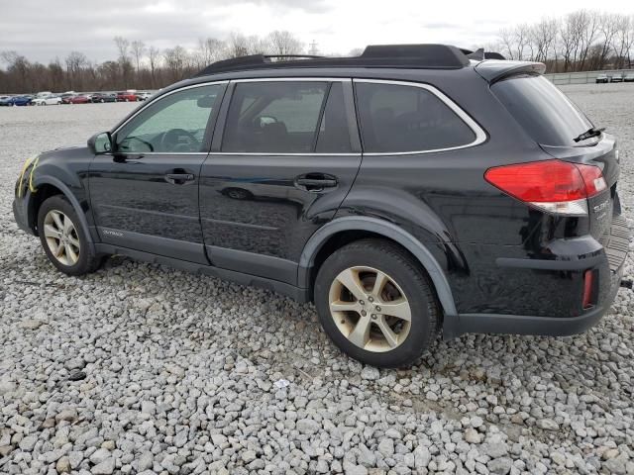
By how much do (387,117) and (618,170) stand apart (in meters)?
1.47

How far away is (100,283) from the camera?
4.63 meters

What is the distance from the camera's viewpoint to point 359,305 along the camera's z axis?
3143mm

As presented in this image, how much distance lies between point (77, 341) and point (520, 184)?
10.0ft

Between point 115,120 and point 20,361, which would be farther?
point 115,120

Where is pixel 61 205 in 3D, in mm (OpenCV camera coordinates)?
(-2277, -287, 4621)

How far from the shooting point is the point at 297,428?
2719 millimetres

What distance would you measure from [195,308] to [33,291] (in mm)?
1545

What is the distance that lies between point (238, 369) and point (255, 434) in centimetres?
64

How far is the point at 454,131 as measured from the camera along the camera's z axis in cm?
276

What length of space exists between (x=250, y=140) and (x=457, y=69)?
1417 millimetres

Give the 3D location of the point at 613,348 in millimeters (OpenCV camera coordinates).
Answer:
(1913, 719, 3338)

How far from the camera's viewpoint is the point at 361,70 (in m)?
3.13

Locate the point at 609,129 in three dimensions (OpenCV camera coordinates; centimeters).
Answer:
(794, -294, 1404)

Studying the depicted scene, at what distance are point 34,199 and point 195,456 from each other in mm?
3459

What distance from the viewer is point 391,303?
9.93ft

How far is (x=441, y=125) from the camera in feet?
9.21

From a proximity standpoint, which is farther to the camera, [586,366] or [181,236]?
[181,236]

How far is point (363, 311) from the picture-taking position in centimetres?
313

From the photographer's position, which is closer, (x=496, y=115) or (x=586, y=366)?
(x=496, y=115)

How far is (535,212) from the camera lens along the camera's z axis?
2.52m

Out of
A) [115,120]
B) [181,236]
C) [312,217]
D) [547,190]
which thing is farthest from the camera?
[115,120]

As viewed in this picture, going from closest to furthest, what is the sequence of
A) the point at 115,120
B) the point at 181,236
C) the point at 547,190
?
the point at 547,190, the point at 181,236, the point at 115,120
